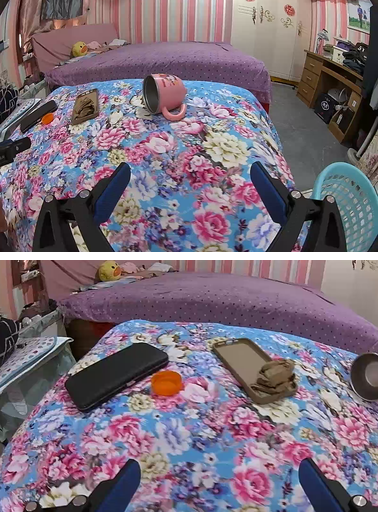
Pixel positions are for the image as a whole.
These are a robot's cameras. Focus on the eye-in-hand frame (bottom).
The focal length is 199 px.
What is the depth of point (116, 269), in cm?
132.2
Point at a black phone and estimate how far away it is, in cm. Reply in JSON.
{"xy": [116, 379], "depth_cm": 23.6}
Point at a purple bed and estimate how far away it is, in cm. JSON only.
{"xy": [218, 300], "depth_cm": 85.3}
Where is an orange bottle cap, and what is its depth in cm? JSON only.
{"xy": [166, 382], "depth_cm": 24.5}
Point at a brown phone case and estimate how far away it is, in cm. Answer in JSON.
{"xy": [243, 361], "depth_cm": 30.5}
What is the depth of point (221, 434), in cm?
20.1
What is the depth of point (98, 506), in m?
0.063
